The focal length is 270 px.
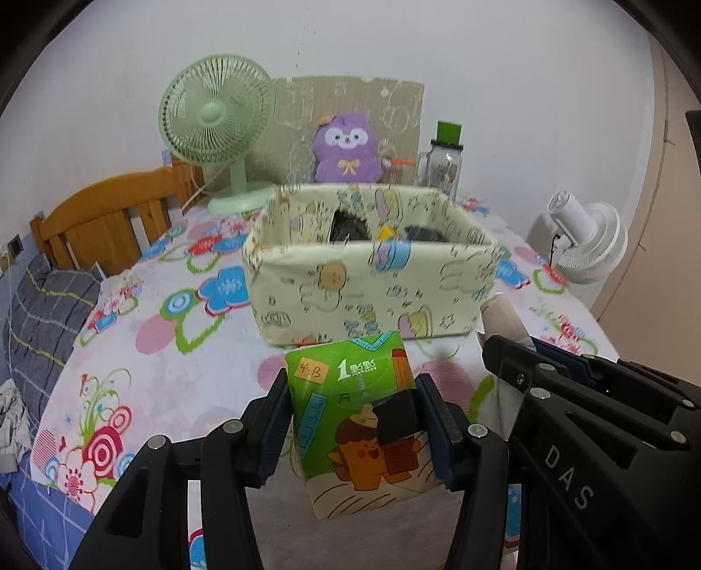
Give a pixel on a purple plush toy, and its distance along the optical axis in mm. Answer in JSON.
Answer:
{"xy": [346, 146], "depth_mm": 483}

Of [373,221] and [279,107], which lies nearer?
[373,221]

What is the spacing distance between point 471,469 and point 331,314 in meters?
0.158

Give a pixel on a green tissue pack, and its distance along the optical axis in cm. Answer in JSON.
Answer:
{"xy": [359, 417], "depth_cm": 9.3}

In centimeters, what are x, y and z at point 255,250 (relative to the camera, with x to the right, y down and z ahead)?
(-6.4, -3.7, 16.7)

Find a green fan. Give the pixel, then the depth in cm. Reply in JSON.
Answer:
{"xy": [217, 132], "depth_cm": 33.7}

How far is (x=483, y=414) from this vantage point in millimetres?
184

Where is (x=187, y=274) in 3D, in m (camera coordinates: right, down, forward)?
(-0.227, -0.044, 0.317)

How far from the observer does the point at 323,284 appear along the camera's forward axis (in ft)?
0.604

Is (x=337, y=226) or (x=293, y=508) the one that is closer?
(x=293, y=508)

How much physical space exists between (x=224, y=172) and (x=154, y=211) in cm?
24.9

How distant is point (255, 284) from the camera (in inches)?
7.01

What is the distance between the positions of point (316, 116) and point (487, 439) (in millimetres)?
677

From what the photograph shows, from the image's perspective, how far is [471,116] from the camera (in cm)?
52.0

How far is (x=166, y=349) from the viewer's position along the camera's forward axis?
0.221 meters

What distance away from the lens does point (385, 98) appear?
496 mm

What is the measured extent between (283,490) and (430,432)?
117 millimetres

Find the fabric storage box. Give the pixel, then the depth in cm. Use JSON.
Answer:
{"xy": [372, 289], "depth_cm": 19.2}

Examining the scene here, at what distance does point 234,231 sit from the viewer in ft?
1.358

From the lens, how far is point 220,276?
0.313 metres

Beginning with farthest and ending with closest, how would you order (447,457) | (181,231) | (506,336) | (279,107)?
(279,107), (181,231), (506,336), (447,457)
